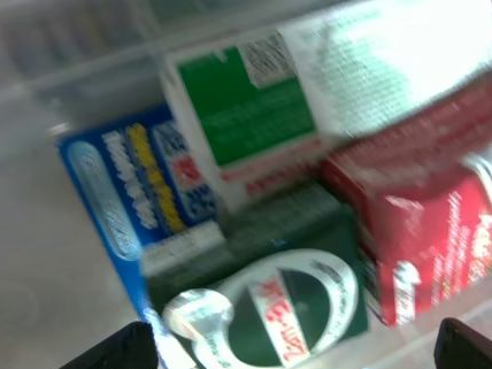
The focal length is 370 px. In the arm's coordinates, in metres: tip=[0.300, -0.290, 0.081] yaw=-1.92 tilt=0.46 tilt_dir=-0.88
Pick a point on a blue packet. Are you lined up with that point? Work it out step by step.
Blue packet: pixel (147, 195)
Spot straight below the gripper: (268, 315)
Gap right in the picture ≈ -0.038 m
Gap up in the picture ≈ 0.035 m
Picture right, in the arm's axes = (cos(yaw), sin(yaw)) = (cos(-1.92), sin(-1.92)) = (-0.342, -0.940)
Picture up, in the arm's axes = (-sin(yaw), cos(yaw)) = (0.940, -0.342)
Move = gap right * picture right + gap up * picture up = -0.038 * (-0.342, -0.940) + 0.035 * (0.940, -0.342) = (0.046, 0.024) m
New position = tip + move = (0.300, -0.290) + (0.046, 0.024) = (0.346, -0.266) m
Distance to move = sqrt(0.046^2 + 0.024^2) = 0.052 m
Lined up (within 0.02 m)? 0.052 >= 0.02, so no
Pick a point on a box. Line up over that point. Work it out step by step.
Box: pixel (453, 179)
Spot straight below the gripper: (268, 315)
Gap right in the picture ≈ 0.052 m
Gap up in the picture ≈ 0.042 m
Picture right, in the arm's axes = (cos(yaw), sin(yaw)) = (cos(-1.92), sin(-1.92)) = (-0.342, -0.940)
Picture up, in the arm's axes = (-sin(yaw), cos(yaw)) = (0.940, -0.342)
Move = gap right * picture right + gap up * picture up = 0.052 * (-0.342, -0.940) + 0.042 * (0.940, -0.342) = (0.022, -0.063) m
New position = tip + move = (0.300, -0.290) + (0.022, -0.063) = (0.322, -0.353) m
Distance to move = sqrt(0.022^2 + (-0.063)^2) = 0.067 m
Lined up before the move (within 0.02 m)? 0.067 >= 0.02, so no
